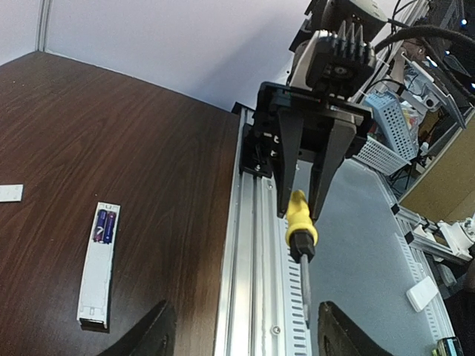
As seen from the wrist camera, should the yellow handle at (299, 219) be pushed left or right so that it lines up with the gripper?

Left.

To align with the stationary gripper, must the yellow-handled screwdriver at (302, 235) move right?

No.

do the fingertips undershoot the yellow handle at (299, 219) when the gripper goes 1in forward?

Yes.

